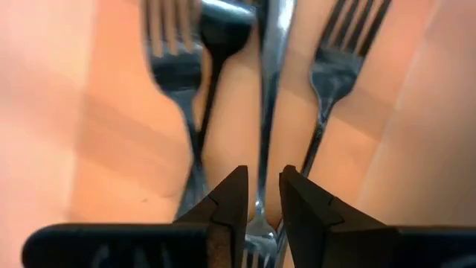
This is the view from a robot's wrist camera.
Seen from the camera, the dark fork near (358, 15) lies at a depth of one hundred twenty-four millimetres.
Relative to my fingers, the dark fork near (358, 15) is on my right.
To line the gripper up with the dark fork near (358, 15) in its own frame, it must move seventy millimetres up.
